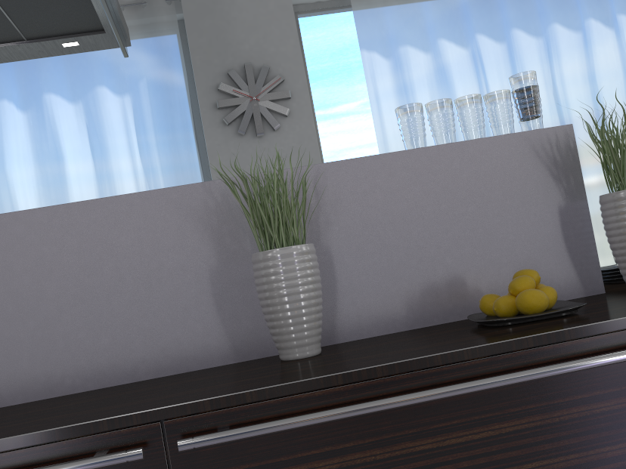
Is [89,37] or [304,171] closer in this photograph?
[304,171]

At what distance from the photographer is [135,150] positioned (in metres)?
4.51

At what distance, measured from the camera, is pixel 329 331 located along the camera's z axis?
1.64m

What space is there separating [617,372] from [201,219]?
96 centimetres

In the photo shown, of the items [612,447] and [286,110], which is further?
[286,110]

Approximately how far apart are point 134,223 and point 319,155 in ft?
10.2

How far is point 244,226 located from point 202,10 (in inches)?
133

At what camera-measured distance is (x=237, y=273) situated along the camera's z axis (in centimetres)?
162

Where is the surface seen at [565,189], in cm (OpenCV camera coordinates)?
(65, -12, 175)

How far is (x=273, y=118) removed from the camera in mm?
4542

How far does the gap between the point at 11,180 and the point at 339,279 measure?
3.50 m

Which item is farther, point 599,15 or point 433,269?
point 599,15

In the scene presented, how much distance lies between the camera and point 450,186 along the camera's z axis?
67.3 inches

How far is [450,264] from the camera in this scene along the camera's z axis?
1.69 meters

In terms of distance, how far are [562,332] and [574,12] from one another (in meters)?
4.43

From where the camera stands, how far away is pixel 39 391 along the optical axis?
154cm

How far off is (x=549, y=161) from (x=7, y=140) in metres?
3.81

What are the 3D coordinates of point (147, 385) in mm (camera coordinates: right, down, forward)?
(-363, 332, 1456)

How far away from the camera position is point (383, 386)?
1169mm

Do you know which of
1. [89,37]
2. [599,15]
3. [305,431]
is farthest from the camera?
[599,15]

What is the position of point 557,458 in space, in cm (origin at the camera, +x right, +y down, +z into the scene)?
(44, 40, 120)

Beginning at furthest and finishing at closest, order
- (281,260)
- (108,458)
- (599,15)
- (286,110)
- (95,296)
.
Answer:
(599,15), (286,110), (95,296), (281,260), (108,458)

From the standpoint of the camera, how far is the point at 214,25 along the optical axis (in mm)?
4592
